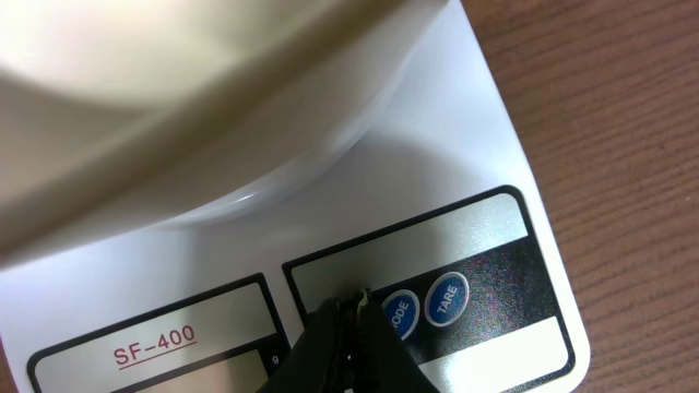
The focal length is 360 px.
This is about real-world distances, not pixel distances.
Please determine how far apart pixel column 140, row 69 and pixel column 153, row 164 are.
1.1 in
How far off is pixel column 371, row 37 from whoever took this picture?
3.9 in
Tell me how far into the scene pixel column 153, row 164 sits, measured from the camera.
3.9 in
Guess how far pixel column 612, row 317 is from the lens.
4.4 in
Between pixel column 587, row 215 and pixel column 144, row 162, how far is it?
5.4 in
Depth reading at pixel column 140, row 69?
4.0 in
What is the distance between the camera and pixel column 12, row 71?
4.0 in
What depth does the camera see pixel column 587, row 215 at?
4.5 in
